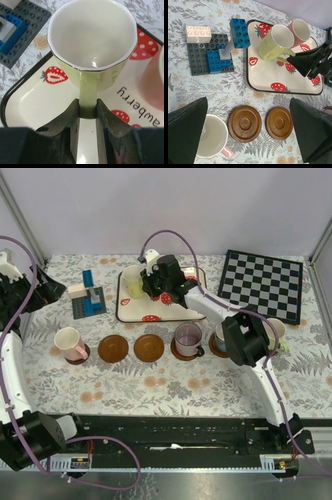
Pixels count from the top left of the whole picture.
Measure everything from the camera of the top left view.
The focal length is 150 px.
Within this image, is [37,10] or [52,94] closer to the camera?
[52,94]

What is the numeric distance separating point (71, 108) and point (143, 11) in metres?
0.25

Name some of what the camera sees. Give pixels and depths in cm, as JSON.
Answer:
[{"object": "strawberry tray", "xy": [7, 99], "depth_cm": 23.5}, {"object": "yellow-green cup", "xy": [93, 34], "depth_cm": 16.5}]

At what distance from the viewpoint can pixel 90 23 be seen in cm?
15.4

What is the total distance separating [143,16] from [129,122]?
19.2cm

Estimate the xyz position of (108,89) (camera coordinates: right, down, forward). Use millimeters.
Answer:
(42, 12, 236)

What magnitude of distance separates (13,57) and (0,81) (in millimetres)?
47

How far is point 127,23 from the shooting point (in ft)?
0.44

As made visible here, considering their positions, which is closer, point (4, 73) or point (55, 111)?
point (55, 111)

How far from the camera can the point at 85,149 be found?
210 mm

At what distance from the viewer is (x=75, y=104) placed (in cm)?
12.0

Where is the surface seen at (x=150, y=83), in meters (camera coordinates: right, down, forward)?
(0.075, 0.002, 0.157)

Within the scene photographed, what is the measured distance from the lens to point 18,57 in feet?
0.87

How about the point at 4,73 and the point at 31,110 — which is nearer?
the point at 31,110

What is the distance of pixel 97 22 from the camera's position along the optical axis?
0.499 feet

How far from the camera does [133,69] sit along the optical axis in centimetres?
24.0

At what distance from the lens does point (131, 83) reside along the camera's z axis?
234 millimetres

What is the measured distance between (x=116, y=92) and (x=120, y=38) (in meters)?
0.11
